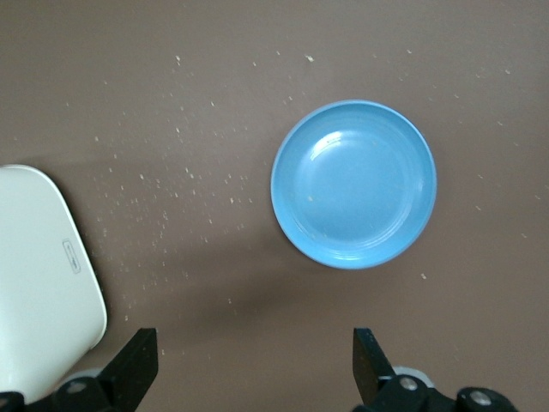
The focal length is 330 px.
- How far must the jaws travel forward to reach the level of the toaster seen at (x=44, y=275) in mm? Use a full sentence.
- Along the gripper's pointing direction, the toaster seen at (x=44, y=275) lies ahead of the fingertips by 143 mm.
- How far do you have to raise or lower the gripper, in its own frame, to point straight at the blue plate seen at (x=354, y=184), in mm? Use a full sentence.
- The gripper's vertical error to the blue plate seen at (x=354, y=184), expressed in its own frame, is 72 mm up.
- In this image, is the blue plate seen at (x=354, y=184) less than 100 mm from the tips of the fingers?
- Nope
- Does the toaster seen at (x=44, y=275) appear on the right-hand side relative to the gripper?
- Nope
